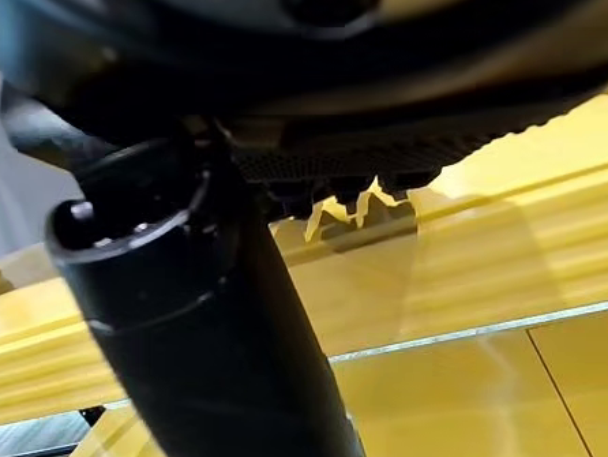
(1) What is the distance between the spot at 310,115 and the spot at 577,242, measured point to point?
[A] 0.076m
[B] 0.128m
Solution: B
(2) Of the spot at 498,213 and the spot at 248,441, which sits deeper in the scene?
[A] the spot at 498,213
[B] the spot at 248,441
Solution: A
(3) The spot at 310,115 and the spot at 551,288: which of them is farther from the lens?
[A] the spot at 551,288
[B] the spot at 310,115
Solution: A
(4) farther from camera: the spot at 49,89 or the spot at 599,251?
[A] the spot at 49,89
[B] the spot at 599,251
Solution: B
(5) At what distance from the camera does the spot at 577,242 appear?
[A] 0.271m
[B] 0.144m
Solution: B
